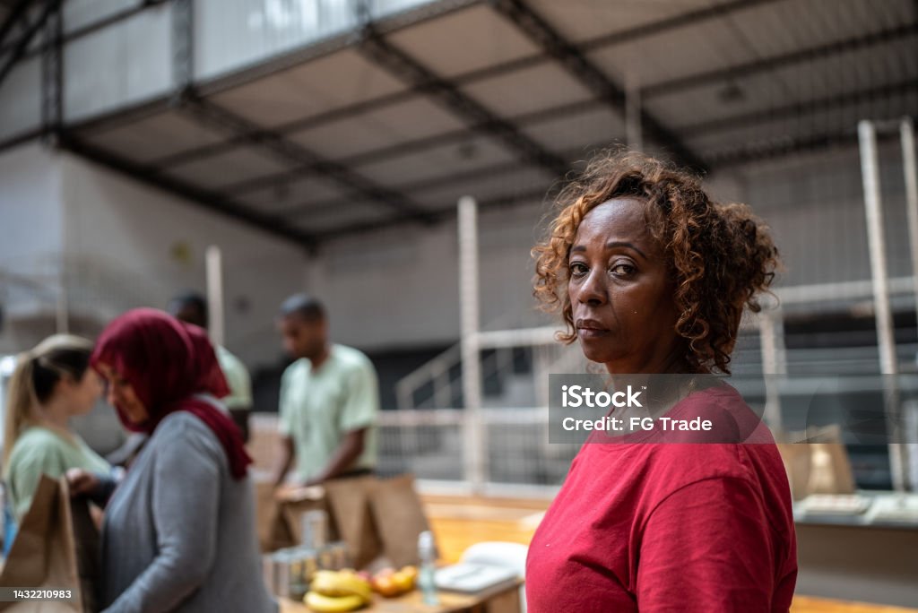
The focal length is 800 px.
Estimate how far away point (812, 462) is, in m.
2.812
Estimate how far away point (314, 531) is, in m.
2.230
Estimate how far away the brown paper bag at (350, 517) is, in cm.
273.2
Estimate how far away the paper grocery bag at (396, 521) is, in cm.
278.3
